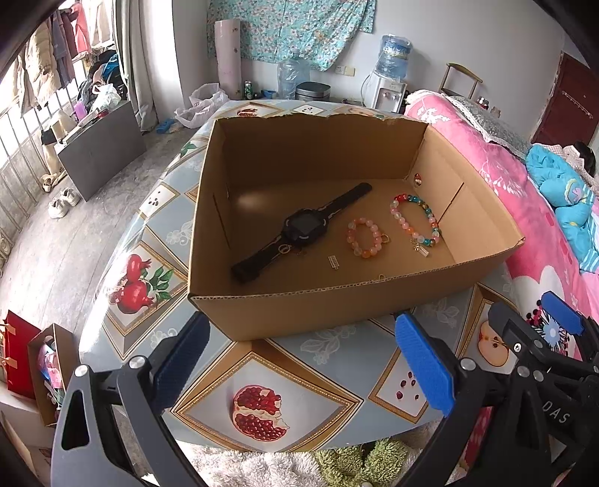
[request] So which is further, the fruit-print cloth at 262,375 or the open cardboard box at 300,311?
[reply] The fruit-print cloth.
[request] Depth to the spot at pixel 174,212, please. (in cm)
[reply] 27.5 centimeters.
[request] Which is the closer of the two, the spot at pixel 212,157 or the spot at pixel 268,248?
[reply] The spot at pixel 212,157.
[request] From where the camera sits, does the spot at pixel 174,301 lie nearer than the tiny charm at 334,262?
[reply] Yes.
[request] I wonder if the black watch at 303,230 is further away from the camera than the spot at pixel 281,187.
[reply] No.
